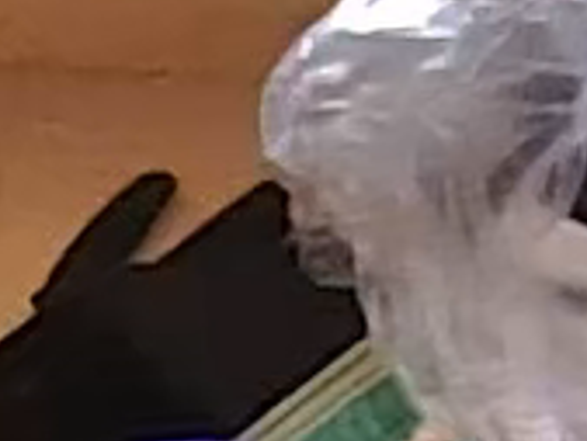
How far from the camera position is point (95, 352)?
0.546 metres

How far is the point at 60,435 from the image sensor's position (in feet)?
1.719

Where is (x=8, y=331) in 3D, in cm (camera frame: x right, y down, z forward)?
(-7.6, 3.0, 56.2)

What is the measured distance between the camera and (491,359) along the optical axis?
0.493m

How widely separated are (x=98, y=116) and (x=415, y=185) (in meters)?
0.133

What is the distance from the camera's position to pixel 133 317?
555 millimetres

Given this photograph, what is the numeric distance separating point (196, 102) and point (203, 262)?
2.20 inches

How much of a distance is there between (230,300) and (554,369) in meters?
0.100

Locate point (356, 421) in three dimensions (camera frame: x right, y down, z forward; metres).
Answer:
(0.015, 0.049, 0.503)

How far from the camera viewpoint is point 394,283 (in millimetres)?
501

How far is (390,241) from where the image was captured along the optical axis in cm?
50.7

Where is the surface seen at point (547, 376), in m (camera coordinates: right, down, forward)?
(0.061, 0.037, 0.491)

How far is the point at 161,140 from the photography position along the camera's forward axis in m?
0.590

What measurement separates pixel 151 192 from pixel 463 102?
13.1cm

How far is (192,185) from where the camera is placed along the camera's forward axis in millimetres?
580

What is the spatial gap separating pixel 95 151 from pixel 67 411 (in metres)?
0.092

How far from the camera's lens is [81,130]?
596 millimetres
